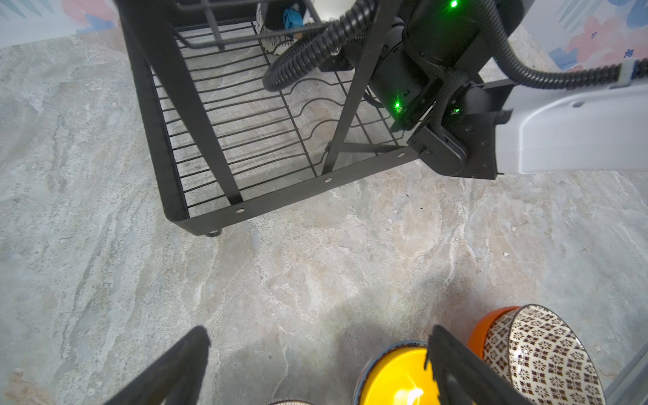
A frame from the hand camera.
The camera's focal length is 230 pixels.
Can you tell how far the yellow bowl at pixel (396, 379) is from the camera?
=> 7.9 in.
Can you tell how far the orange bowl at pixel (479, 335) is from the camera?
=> 9.1 in.
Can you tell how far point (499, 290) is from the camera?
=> 11.9 in.
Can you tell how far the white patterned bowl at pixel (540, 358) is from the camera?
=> 9.6 in.
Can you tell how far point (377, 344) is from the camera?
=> 10.2 in.
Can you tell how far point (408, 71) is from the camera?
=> 8.2 in.
